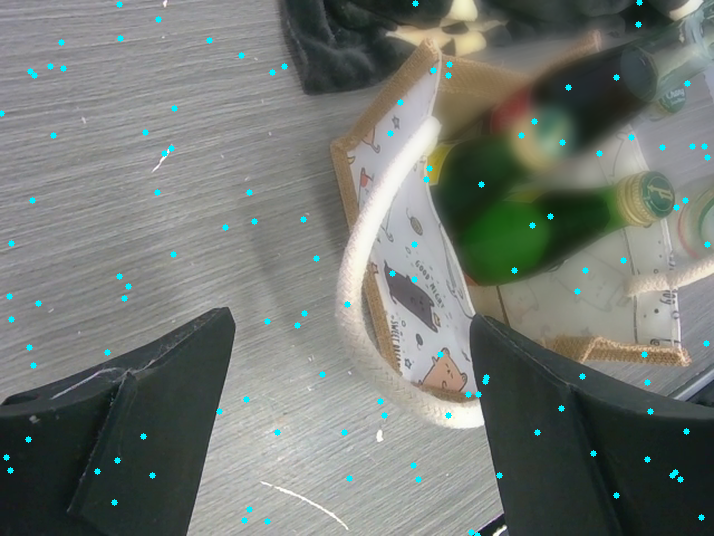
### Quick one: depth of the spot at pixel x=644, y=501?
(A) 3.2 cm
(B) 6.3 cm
B

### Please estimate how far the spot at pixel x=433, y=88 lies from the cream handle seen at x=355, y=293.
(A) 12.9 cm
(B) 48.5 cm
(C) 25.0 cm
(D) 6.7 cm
A

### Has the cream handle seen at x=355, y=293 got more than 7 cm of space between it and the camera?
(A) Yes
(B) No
A

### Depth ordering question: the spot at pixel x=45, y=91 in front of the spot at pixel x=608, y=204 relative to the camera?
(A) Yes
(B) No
B

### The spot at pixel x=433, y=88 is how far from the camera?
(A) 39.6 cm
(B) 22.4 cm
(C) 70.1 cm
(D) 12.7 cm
B

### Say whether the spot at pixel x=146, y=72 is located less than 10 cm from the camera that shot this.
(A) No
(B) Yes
A

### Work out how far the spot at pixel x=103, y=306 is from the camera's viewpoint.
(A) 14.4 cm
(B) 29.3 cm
B

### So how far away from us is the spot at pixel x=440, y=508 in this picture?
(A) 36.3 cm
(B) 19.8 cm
A

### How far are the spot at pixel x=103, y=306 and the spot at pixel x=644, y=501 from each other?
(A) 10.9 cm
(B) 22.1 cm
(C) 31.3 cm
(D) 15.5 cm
C

